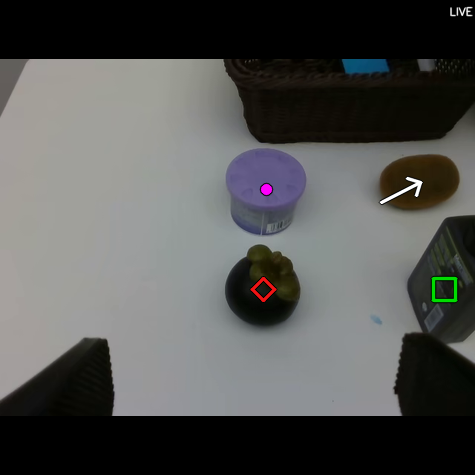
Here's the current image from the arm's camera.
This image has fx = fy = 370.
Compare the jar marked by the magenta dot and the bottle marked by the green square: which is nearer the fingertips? the bottle
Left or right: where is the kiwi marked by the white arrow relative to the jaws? right
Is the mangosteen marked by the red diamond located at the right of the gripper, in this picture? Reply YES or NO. YES
